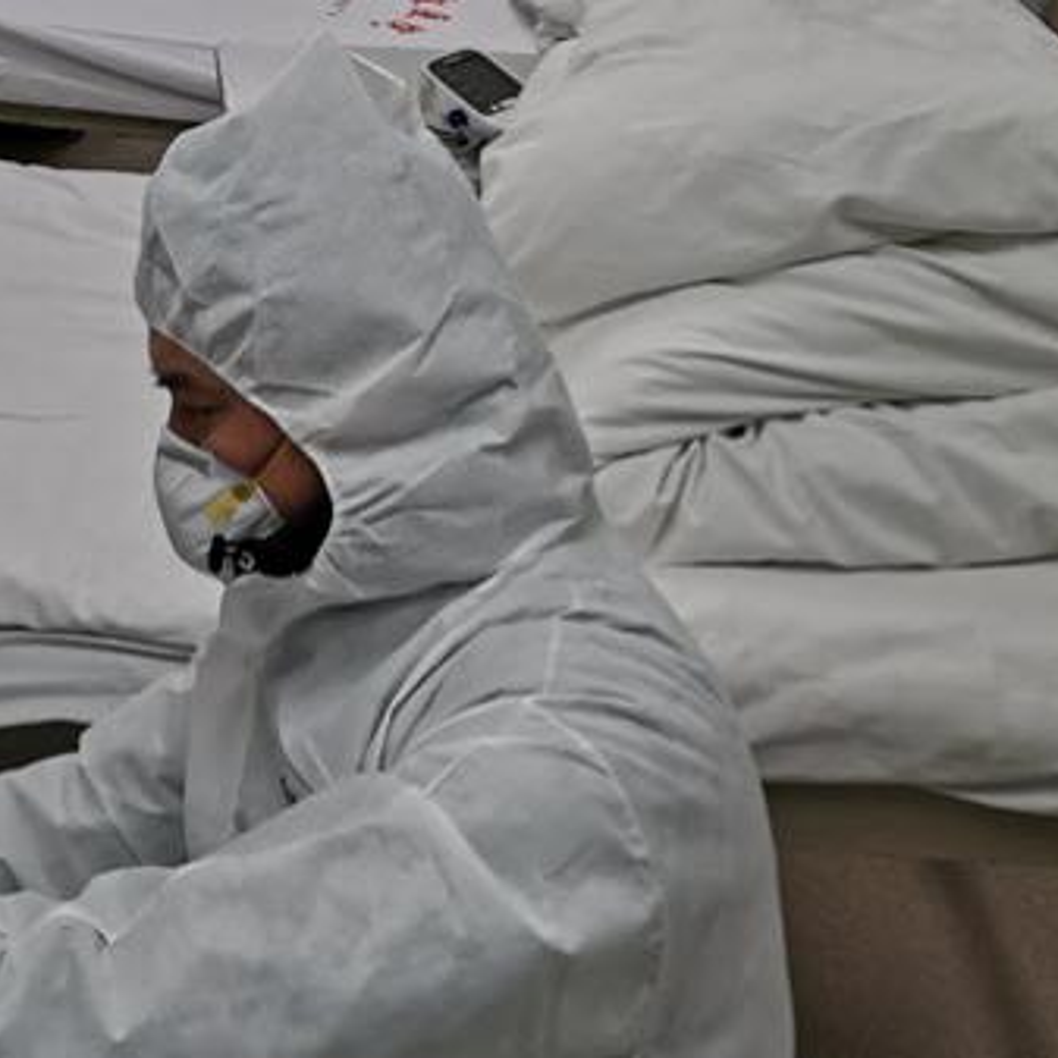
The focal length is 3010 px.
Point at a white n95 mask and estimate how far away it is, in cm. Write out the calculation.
Position in the image: (211, 510)
Edge pixels: (161, 437), (252, 569)
Span in the image = sqrt((252 - 161)^2 + (569 - 437)^2) = 160 px
Physical span ≈ 12.0 cm
Distance from the camera = focal length * physical span / span in the image = 3010 * 12.0 / 160 = 225.8 cm
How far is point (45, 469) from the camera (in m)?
2.937
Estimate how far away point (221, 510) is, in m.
2.238
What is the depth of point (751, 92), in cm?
294.5
